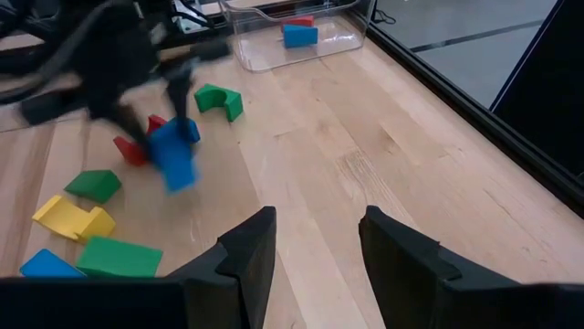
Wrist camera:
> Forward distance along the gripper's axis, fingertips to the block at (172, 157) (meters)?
0.175 m
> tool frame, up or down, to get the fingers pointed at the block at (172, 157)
Down
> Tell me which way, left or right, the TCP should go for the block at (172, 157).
Left
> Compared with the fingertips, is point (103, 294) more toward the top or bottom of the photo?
Bottom
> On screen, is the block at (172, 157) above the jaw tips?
Yes
